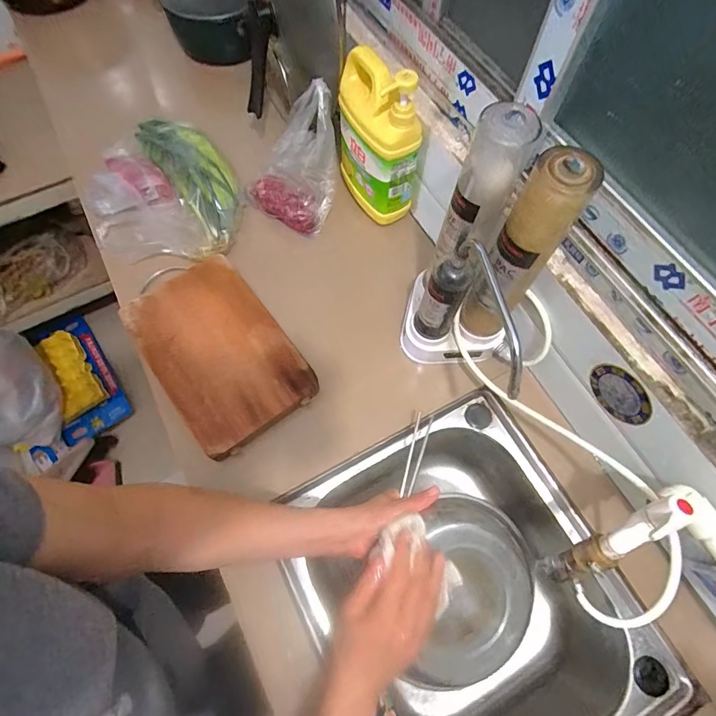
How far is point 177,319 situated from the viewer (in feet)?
2.01

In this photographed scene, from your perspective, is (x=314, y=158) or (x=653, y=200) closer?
(x=653, y=200)

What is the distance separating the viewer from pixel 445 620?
0.47 metres

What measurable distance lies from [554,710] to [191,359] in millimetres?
652

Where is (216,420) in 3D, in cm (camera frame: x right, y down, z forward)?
(-19.1, 8.4, 55.8)

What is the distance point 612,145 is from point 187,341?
22.44 inches

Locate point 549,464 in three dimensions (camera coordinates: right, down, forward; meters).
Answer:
(0.266, 0.148, 0.577)

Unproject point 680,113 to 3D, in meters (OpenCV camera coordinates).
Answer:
(0.277, -0.210, 0.357)

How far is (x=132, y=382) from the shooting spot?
1538 millimetres

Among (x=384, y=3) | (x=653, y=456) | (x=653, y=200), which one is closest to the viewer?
(x=653, y=200)

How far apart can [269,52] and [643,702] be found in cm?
104.5

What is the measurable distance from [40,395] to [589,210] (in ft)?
4.78

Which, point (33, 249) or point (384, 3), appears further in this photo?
point (33, 249)

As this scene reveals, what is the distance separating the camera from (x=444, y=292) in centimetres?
47.0

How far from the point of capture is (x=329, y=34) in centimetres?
61.8

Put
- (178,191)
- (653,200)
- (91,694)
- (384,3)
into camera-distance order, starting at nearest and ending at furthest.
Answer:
(91,694), (653,200), (384,3), (178,191)

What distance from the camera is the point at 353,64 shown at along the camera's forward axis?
55.9 centimetres

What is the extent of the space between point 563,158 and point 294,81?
528 millimetres

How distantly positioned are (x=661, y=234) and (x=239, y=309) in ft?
1.71

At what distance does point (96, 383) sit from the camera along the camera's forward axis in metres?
1.36

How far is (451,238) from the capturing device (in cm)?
48.8

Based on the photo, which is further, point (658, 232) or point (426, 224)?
point (426, 224)

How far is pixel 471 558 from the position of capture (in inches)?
19.38
